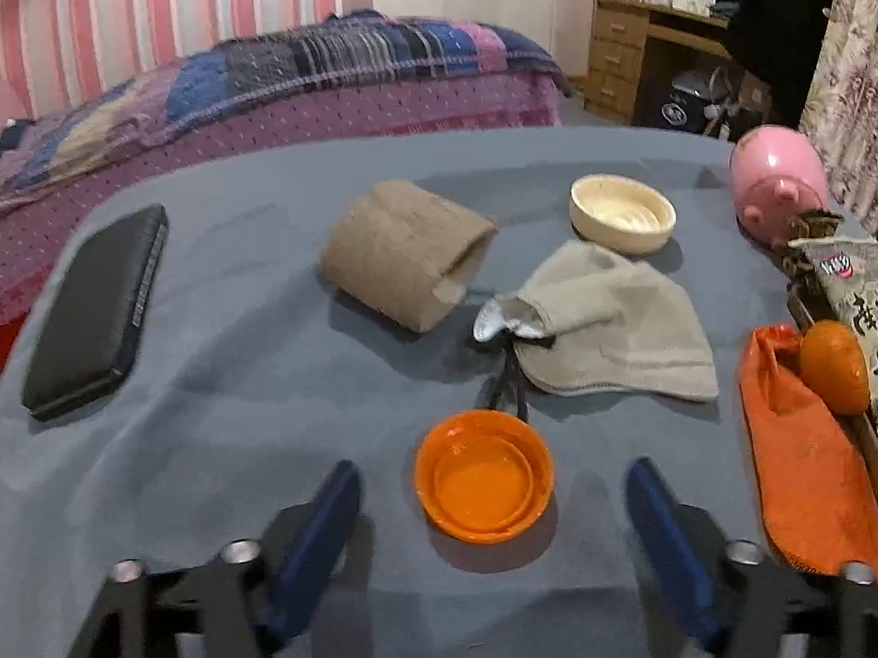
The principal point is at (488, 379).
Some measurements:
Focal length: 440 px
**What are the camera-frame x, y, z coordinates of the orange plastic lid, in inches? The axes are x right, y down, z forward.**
(-0.1, 1.5, 5.0)

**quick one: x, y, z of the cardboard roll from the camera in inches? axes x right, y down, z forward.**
(-1.2, -1.5, 6.1)

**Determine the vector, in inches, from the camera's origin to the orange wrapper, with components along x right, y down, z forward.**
(4.7, 1.7, 5.0)

